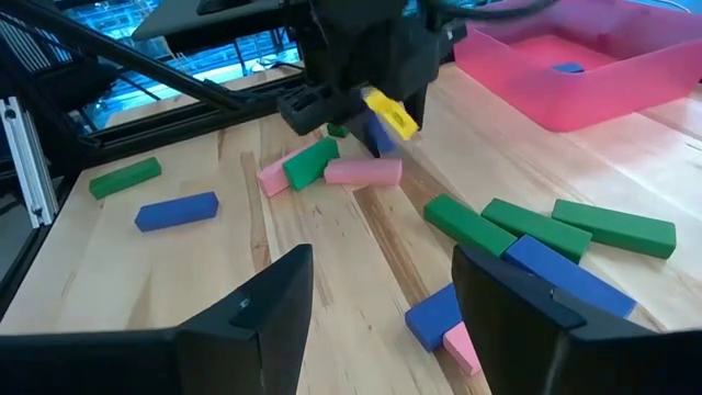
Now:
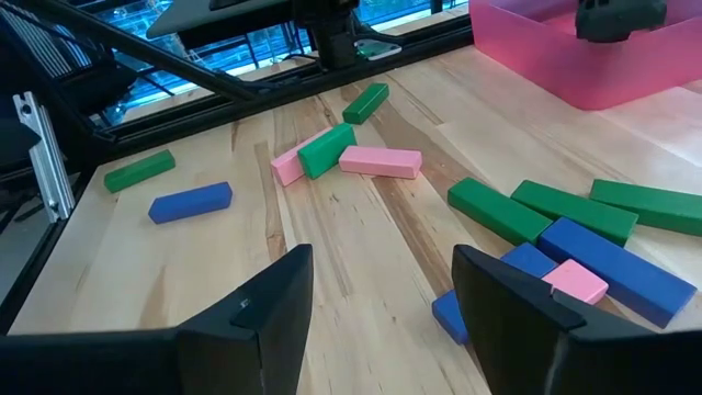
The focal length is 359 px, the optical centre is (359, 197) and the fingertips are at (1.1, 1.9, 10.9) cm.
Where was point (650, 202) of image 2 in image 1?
[605, 222]
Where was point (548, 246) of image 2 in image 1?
[512, 261]
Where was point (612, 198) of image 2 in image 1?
[571, 217]
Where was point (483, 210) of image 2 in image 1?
[455, 225]
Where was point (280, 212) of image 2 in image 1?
[265, 223]
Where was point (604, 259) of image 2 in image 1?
[561, 275]
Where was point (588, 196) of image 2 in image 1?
[550, 215]
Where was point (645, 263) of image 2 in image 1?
[595, 279]
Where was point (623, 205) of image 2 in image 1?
[580, 224]
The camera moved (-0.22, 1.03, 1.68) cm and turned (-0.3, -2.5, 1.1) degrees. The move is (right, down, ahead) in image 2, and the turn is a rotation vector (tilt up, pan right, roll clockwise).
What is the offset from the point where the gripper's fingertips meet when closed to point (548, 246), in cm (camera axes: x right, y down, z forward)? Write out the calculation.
Match in image 1: (512, 261)
Lens distortion: small, but the parallax is too slight for a reliable depth
Estimated depth ~ 22.4 cm
Right of the camera = (x - centre x) * depth / focal length = (548 - 359) * 22.4 / 359 = 11.8 cm
Down from the camera = (y - centre y) * depth / focal length = (246 - 197) * 22.4 / 359 = 3.1 cm
Offset = (right, down, depth) - fingertips = (11.8, 3.1, 22.4) - (1.1, 1.9, 10.9) = (10.7, 1.2, 11.5) cm
Is that point where the fingertips would close? no
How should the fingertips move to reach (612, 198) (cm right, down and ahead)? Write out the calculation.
Match in image 1: (571, 217)
Lens distortion: small
Without the rotation = (571, 217) rotated by (0.3, 2.5, -1.1) degrees = (593, 211)
Parallax in x = 593 - 612 = -19 px
Pixels from centre = 593 - 359 = 234 px
Depth = (focal length * move right - pixels from centre * move ahead) / parallax = (359 * (-0.22) - 234 * 1.68) / (-19) = (-78.98 - 393.12) / (-19) = -472.1 / (-19) = 24.8 cm
Right of the camera ~ 17.7 cm
Down from the camera ~ 0.0 cm
Offset = (right, down, depth) - fingertips = (17.7, 0.0, 24.8) - (1.1, 1.9, 10.9) = (16.6, -1.9, 13.9) cm
Is that point where the fingertips would close? no
